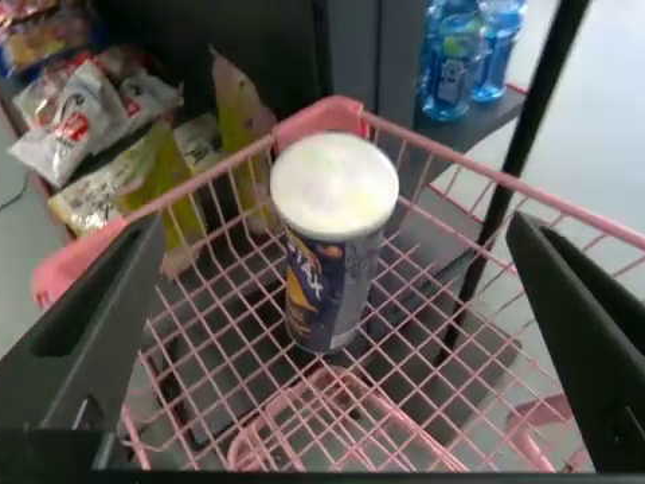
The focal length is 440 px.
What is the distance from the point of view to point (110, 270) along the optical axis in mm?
102

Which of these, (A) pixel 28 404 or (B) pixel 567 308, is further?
(B) pixel 567 308

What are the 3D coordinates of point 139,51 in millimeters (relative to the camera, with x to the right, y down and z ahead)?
(-368, -381, 861)

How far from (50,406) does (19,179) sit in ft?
5.43

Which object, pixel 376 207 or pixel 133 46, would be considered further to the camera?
pixel 133 46

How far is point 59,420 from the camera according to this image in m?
0.07

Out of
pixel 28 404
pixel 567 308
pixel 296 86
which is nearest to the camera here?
pixel 28 404

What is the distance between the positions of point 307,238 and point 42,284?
0.20 m

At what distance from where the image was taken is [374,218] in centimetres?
25.0

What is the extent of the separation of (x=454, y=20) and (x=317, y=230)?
1.732ft

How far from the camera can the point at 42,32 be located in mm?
902

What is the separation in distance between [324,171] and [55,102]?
769mm

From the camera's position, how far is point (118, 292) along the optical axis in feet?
0.31

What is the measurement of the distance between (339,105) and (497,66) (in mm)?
410

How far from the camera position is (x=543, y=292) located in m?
0.11

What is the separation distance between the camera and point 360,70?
449 mm

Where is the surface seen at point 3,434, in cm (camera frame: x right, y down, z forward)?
(-4.6, 2.8, 6.1)

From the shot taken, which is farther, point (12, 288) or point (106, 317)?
point (12, 288)

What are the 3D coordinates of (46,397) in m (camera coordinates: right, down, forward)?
(-0.045, 0.025, 0.069)

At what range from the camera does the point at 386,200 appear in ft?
0.84

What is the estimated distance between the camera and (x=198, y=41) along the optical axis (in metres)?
0.60

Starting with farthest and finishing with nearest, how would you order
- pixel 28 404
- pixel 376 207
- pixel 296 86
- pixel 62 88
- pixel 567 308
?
pixel 62 88 → pixel 296 86 → pixel 376 207 → pixel 567 308 → pixel 28 404
